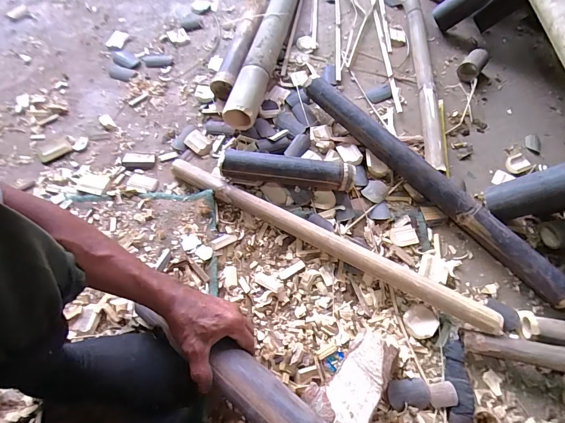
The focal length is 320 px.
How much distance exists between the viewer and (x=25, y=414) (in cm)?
47.5

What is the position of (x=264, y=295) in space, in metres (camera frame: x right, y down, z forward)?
(-0.030, 0.146, 0.560)

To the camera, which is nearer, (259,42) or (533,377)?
(533,377)

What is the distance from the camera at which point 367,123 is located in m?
0.65

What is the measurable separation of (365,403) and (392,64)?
0.78m

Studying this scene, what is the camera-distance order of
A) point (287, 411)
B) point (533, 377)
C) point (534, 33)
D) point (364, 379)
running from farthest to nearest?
point (534, 33), point (533, 377), point (364, 379), point (287, 411)

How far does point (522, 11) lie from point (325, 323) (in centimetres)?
114.7

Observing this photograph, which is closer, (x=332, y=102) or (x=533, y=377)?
(x=533, y=377)

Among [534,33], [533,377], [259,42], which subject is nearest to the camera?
[533,377]

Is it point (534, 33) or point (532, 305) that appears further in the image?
point (534, 33)

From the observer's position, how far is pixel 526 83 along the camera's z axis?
811 millimetres

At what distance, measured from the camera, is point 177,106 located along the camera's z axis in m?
0.75

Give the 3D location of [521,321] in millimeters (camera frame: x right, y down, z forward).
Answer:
(417, 191, 540)

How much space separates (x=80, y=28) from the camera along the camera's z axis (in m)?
0.85

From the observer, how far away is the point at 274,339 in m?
0.53

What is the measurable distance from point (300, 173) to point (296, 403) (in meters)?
0.38

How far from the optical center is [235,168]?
615 mm

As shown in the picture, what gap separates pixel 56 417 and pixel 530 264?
0.78 m

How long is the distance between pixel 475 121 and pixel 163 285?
2.533 ft

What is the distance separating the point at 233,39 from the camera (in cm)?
83.2

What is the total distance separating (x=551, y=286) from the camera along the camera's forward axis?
0.53 m

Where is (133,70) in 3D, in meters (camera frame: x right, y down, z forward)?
(-0.363, -0.346, 0.787)

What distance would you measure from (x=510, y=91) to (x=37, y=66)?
118.3cm
